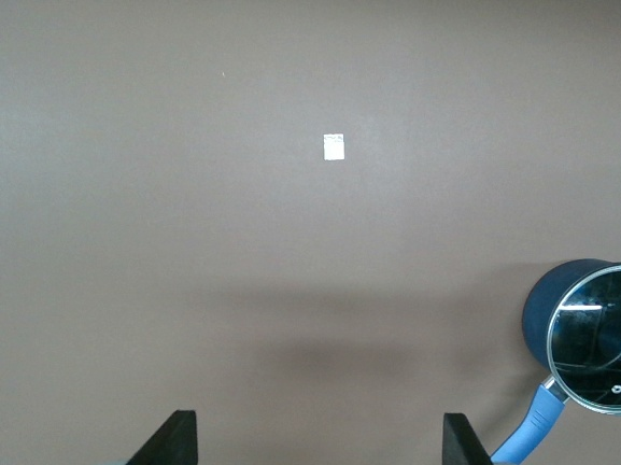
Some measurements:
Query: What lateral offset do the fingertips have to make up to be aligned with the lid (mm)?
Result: 313 to the right
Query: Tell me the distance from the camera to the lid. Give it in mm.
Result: 464
